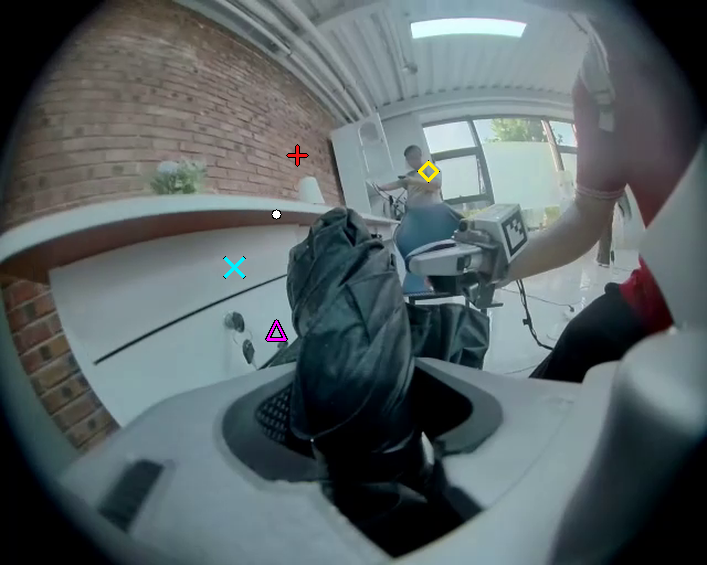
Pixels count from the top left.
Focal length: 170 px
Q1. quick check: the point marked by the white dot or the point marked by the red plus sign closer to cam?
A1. the point marked by the white dot

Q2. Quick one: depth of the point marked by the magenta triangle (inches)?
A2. 8.7 inches

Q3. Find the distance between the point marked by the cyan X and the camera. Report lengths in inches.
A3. 6.8 inches

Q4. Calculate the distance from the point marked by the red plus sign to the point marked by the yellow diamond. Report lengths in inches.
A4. 53.8 inches

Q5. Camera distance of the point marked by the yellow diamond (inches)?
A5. 62.4 inches

